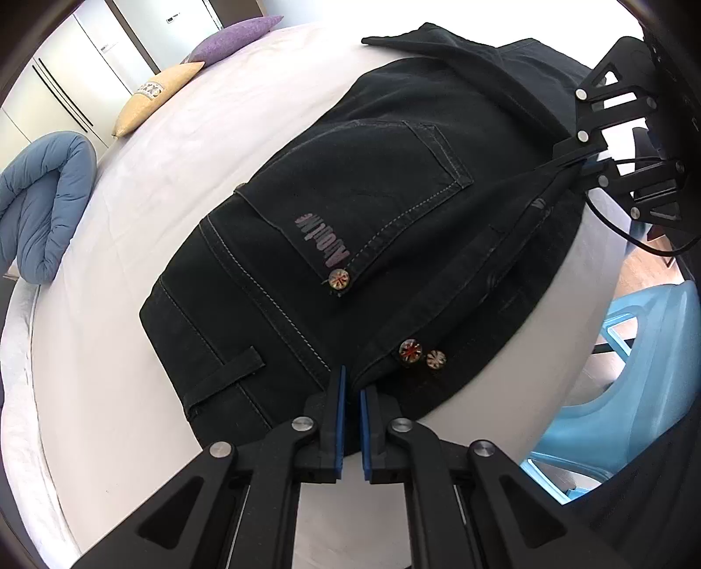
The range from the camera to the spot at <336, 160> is 16.6 cm.
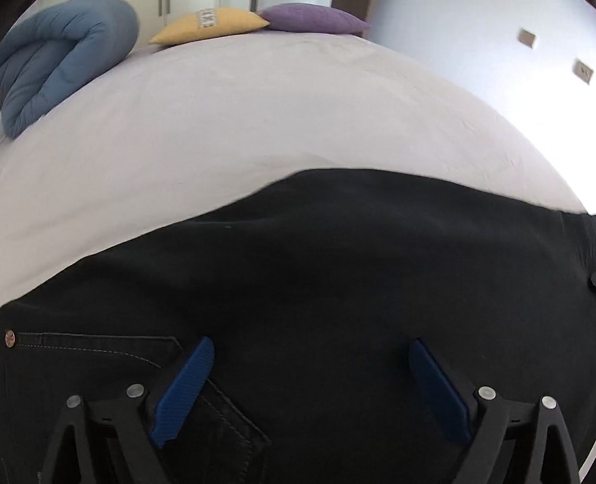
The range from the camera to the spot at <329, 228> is 13.6 cm.
